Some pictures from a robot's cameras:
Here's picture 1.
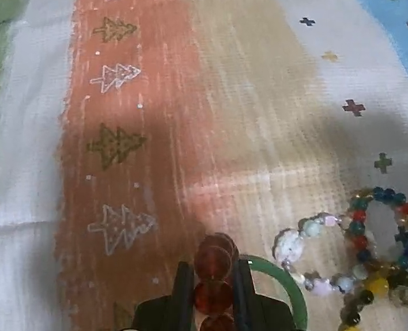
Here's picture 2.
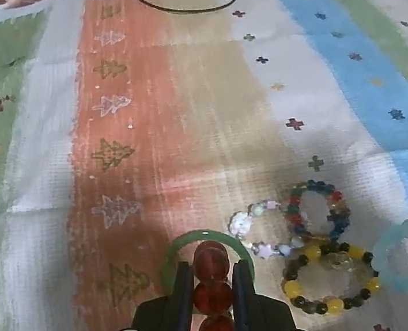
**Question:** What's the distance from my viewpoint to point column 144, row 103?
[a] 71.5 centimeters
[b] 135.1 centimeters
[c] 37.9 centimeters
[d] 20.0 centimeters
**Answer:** [c]

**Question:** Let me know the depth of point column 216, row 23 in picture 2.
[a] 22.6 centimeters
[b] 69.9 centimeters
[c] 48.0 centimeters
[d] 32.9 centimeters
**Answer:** [c]

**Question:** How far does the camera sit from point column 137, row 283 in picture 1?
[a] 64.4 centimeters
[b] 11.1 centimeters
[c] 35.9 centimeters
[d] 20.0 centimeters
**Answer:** [d]

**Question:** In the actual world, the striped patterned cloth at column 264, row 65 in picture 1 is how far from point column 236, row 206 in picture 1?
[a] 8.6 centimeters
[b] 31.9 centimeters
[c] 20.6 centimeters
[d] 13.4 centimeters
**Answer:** [d]

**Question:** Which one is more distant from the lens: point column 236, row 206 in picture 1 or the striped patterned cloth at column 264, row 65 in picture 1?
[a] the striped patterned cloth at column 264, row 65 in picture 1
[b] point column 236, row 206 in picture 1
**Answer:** [a]

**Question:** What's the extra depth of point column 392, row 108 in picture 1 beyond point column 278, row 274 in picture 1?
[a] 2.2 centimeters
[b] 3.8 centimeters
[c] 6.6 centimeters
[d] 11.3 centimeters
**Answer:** [c]

